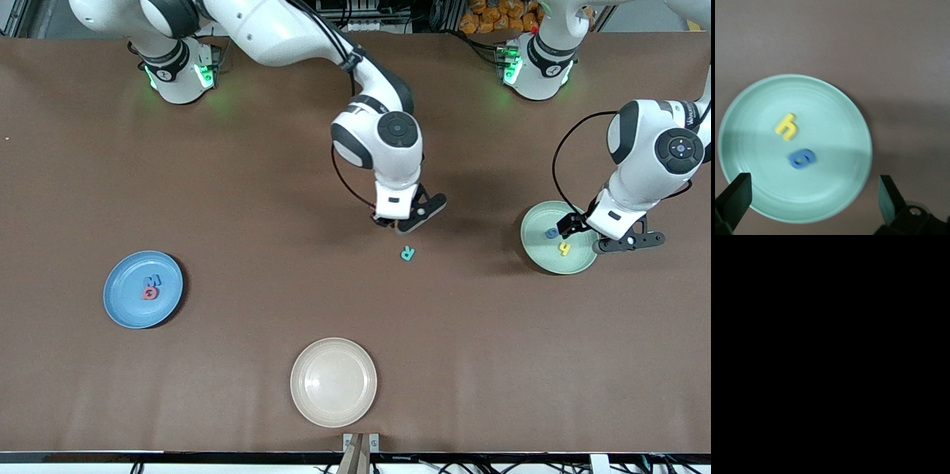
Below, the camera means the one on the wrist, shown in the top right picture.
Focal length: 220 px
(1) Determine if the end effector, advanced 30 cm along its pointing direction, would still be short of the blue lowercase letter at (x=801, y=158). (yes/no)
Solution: No
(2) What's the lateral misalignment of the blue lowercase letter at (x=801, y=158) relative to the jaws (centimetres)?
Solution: That's 2.8 cm to the left.
